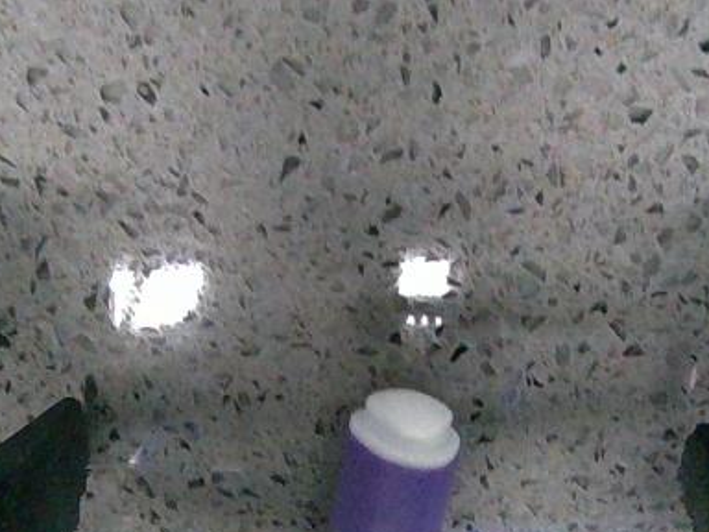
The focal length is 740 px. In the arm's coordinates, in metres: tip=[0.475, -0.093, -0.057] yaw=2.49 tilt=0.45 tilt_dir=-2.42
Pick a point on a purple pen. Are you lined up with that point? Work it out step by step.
Purple pen: pixel (405, 442)
Where the gripper would land: (375, 428)
Offset right in the picture ~ 0.002 m
Offset up in the picture ~ 0.000 m
Picture right, in the arm's axes = (cos(yaw), sin(yaw)) = (cos(2.49), sin(2.49)) = (-0.795, 0.606)
Picture up, in the arm's axes = (-sin(yaw), cos(yaw)) = (-0.606, -0.795)
Move = offset right * picture right + offset up * picture up = 0.002 * (-0.795, 0.606) + 0.000 * (-0.606, -0.795) = (-0.002, 0.001) m
Target = tip + move = (0.475, -0.093) + (-0.002, 0.001) = (0.473, -0.092) m
Length of the move = sqrt((-0.002)**2 + 0.001**2) = 0.002 m
Lined up (within 0.02 m)? 0.002 < 0.02, so yes
